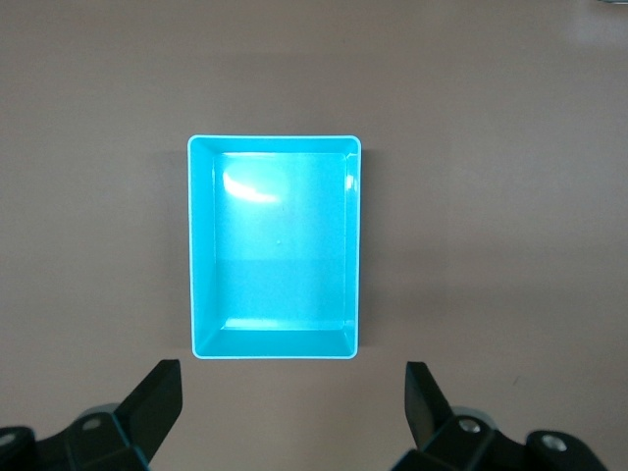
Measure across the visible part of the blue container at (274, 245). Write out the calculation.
True span ≈ 32.7 cm
Edge pixels: (274, 136), (274, 358)
Span in the image = 358 - 136 = 222 px
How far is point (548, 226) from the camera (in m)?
0.648
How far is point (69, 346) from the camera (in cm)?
64.8
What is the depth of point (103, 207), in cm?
62.9
